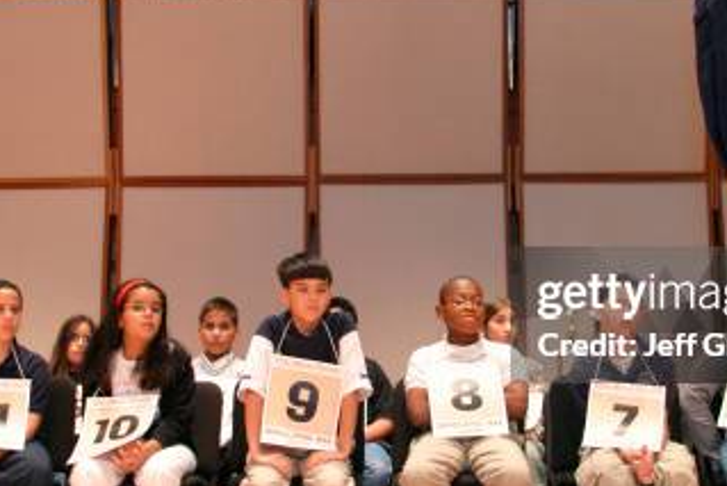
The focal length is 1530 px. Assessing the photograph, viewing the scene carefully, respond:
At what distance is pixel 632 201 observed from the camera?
23.9 ft

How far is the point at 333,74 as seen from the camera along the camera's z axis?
731 cm

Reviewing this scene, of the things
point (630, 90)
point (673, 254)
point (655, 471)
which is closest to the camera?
point (673, 254)

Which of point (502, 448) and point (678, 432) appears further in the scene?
point (502, 448)

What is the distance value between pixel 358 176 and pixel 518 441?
7.63ft

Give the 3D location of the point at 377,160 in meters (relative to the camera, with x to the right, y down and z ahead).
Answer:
(0.07, -0.40, 7.40)

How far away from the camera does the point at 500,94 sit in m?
7.31

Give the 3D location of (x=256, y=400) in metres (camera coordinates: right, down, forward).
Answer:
(-0.37, 0.54, 5.26)

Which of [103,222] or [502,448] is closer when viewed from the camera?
[502,448]

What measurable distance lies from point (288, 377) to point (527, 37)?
8.93 ft

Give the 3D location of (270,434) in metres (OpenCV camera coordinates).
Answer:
(-0.31, 0.63, 5.11)

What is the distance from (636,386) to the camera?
2811 mm

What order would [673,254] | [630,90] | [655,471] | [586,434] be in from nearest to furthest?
[673,254]
[586,434]
[655,471]
[630,90]

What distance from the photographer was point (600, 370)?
8.05 ft

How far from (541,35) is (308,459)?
9.31 ft

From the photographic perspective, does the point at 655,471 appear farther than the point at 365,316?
No

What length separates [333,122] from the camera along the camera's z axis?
736cm

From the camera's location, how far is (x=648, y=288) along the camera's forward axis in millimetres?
2156

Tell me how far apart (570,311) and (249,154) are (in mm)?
5323

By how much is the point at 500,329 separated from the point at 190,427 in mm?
1611

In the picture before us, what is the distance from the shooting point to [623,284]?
2.17 metres

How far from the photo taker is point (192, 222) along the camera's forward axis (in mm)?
7405

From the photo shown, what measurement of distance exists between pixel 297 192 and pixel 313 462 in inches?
97.5
